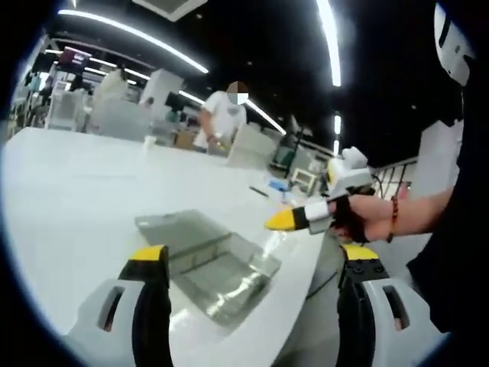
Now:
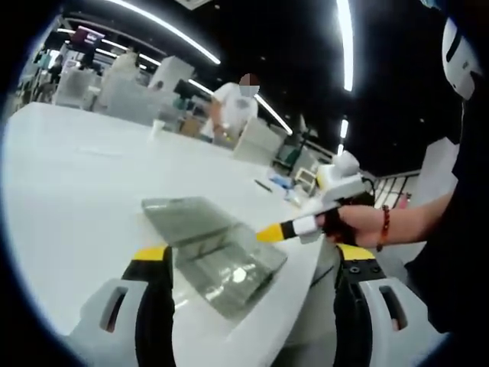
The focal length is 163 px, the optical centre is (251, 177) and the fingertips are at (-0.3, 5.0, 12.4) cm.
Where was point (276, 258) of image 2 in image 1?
[270, 265]
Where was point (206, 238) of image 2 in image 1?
[199, 250]
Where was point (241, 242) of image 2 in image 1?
[234, 252]
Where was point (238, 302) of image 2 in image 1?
[232, 309]
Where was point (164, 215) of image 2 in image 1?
[157, 231]
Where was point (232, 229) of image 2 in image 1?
[225, 240]
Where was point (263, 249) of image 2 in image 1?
[256, 257]
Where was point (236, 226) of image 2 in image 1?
[229, 236]
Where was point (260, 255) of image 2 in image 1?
[253, 263]
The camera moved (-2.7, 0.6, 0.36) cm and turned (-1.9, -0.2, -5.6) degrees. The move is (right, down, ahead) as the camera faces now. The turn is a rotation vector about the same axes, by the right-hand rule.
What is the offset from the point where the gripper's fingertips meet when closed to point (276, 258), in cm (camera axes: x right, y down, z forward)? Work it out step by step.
Match in image 1: (270, 265)
Lens distortion: too large to triangulate
Depth by eye ≈ 27.6 cm
Right of the camera ≈ 4.8 cm
Down from the camera ≈ 15.0 cm
Offset = (right, down, depth) - fingertips = (4.8, 15.0, 27.6) - (-0.3, 5.0, 12.4) = (5.1, 10.0, 15.2) cm
Would the fingertips close on that exact spot? no
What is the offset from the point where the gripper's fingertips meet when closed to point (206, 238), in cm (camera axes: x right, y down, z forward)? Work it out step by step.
Match in image 1: (199, 250)
Lens distortion: too large to triangulate
Depth by eye ≈ 24.1 cm
Right of the camera ≈ -7.2 cm
Down from the camera ≈ 9.8 cm
Offset = (right, down, depth) - fingertips = (-7.2, 9.8, 24.1) - (-0.3, 5.0, 12.4) = (-6.9, 4.8, 11.7) cm
Would the fingertips close on that exact spot? no
